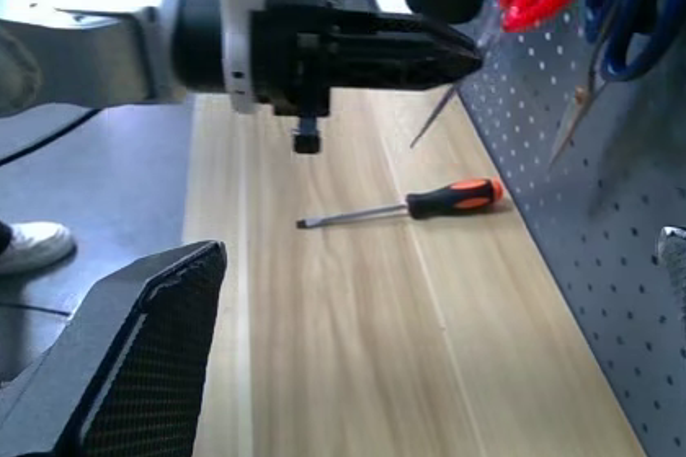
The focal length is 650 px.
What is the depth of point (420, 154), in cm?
60.2
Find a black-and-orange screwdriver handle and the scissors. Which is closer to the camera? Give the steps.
Black-and-orange screwdriver handle: pixel (466, 198), depth ≈ 54.8 cm
Scissors: pixel (626, 7), depth ≈ 30.3 cm
Depths: 30.3 < 54.8
Answer: scissors
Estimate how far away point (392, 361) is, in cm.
42.1
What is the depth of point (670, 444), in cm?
36.4
